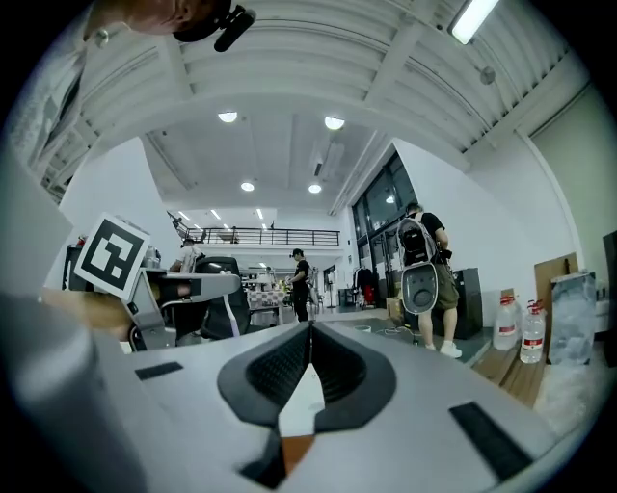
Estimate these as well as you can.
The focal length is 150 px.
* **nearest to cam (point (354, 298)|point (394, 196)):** point (394, 196)
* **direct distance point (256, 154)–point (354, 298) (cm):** 699
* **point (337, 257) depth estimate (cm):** 730
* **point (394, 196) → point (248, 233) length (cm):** 652
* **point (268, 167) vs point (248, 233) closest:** point (268, 167)
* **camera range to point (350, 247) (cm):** 634
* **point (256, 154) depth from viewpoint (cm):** 495
